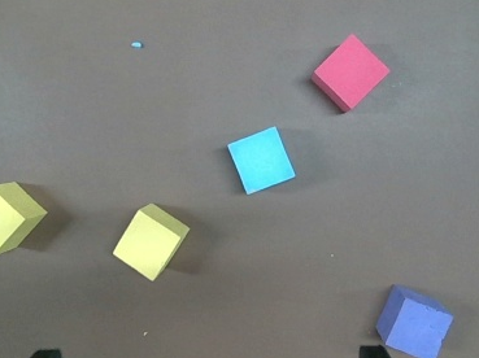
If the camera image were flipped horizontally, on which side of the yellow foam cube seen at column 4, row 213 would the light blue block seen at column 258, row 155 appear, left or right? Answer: Left.
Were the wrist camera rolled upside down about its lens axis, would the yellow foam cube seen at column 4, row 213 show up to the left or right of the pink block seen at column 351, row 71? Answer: Right.
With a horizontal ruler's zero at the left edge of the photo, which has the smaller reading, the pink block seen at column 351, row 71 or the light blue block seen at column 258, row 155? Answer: The light blue block.
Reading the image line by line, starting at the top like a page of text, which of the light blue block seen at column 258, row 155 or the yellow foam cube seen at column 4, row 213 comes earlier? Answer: The light blue block.
